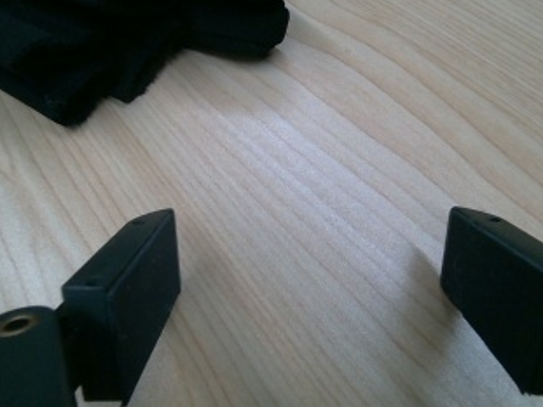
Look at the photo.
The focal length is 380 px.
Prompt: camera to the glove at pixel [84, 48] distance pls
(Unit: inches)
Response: approx. 4.7 in

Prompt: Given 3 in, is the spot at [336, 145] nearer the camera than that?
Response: no

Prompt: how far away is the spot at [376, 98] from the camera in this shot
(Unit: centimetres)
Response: approx. 13.2 cm

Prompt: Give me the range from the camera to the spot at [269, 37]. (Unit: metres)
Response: approx. 0.133 m

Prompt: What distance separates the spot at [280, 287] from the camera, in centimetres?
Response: approx. 10.3 cm

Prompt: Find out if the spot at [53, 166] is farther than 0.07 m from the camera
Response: yes

